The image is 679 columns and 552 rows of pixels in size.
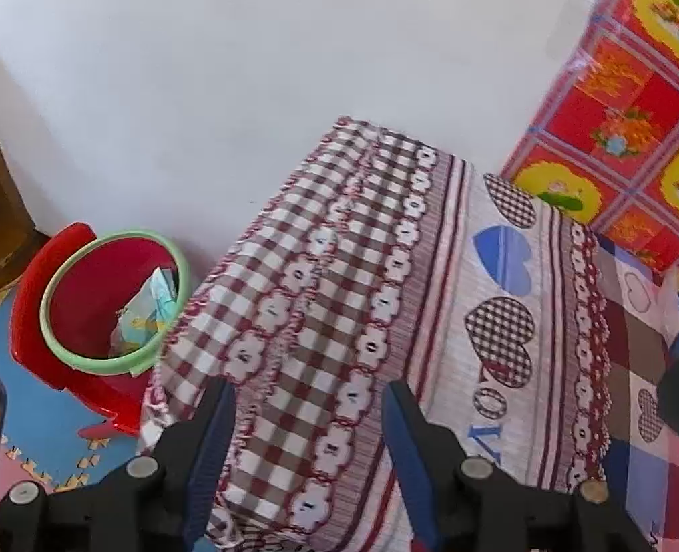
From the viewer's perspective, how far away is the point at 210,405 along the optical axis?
0.325 feet

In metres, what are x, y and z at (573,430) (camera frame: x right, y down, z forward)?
(0.197, 0.125, 0.284)

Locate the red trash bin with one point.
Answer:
(115, 296)

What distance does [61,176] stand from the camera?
73.3 cm

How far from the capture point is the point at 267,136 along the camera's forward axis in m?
0.511

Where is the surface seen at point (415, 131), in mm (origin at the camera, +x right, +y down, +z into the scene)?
(88, -164, 441)

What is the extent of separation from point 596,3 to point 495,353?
333 mm

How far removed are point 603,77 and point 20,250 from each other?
1.369 m

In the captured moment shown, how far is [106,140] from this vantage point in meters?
0.605

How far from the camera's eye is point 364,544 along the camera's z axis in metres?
0.209

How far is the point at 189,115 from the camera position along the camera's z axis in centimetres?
51.9

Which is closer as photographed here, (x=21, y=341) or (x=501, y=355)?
(x=501, y=355)

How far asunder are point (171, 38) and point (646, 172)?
0.591 m

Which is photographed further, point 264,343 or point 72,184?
point 72,184

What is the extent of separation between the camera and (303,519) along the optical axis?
0.209 metres

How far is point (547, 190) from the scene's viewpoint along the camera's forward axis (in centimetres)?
43.3

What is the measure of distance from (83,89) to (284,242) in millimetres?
511

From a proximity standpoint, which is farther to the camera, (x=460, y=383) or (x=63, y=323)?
(x=63, y=323)
